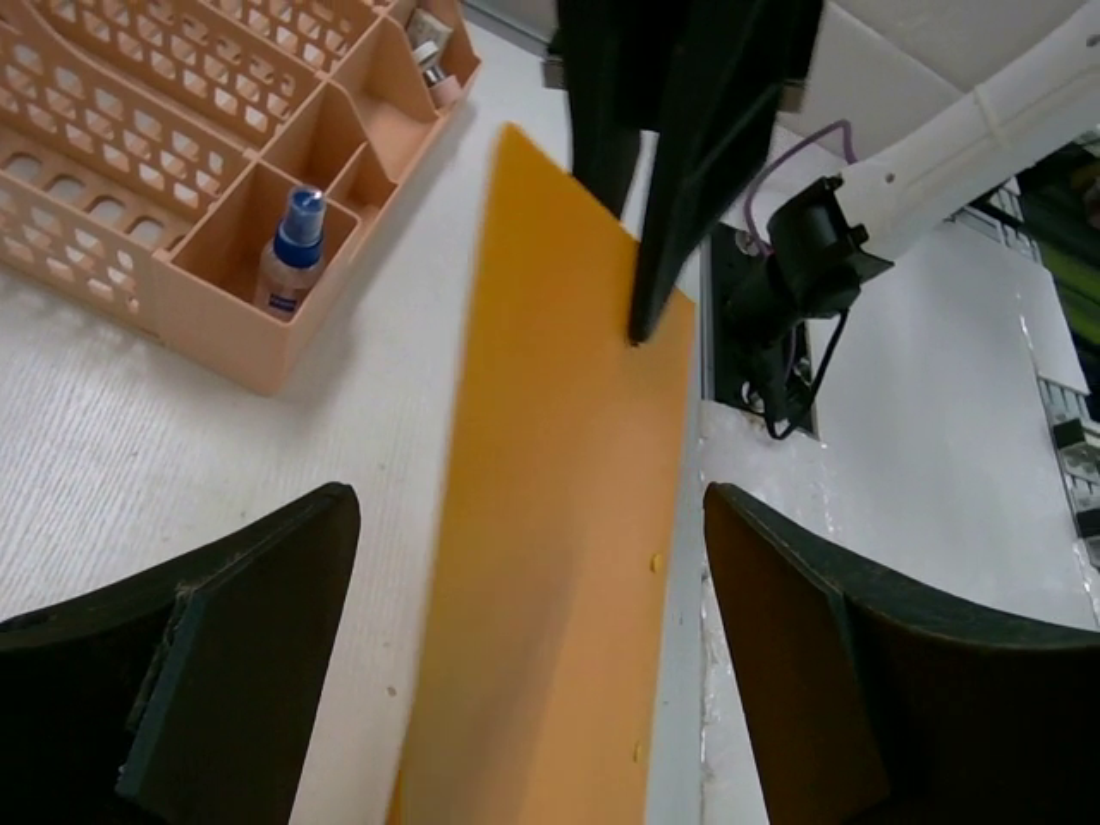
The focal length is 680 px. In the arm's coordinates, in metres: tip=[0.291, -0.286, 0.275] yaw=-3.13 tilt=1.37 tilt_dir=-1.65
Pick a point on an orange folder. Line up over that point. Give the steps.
Orange folder: pixel (566, 518)
Spot straight below the gripper: (528, 495)
Gap right in the picture ≈ 0.007 m
Gap up in the picture ≈ -0.006 m
Picture right, in the arm's axes = (cos(yaw), sin(yaw)) = (cos(-3.13), sin(-3.13)) = (-1.000, -0.012)
Picture up, in the arm's axes = (-sin(yaw), cos(yaw)) = (0.012, -1.000)
Move = gap right × picture right + gap up × picture up = 0.007 × (-1.000, -0.012) + (-0.006) × (0.012, -1.000) = (-0.007, 0.006) m
Target = tip + move = (0.291, -0.286) + (-0.007, 0.006) = (0.284, -0.280) m
Length of the move = √((-0.007)² + 0.006²) = 0.009 m
Already lined up (within 0.02 m)? 0.009 < 0.02, so yes
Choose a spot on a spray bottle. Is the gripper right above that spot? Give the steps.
Spray bottle: pixel (293, 250)
Spot straight below the gripper: (528, 495)
Gap right in the picture ≈ -0.063 m
Gap up in the picture ≈ 0.169 m
Picture right, in the arm's axes = (cos(yaw), sin(yaw)) = (cos(-3.13), sin(-3.13)) = (-1.000, -0.012)
Picture up, in the arm's axes = (-sin(yaw), cos(yaw)) = (0.012, -1.000)
Move = gap right × picture right + gap up × picture up = -0.063 × (-1.000, -0.012) + 0.169 × (0.012, -1.000) = (0.065, -0.168) m
Target = tip + move = (0.291, -0.286) + (0.065, -0.168) = (0.356, -0.454) m
Length of the move = √(0.065² + (-0.168)²) = 0.180 m
Lined up (within 0.02 m)? 0.180 ≥ 0.02, so no
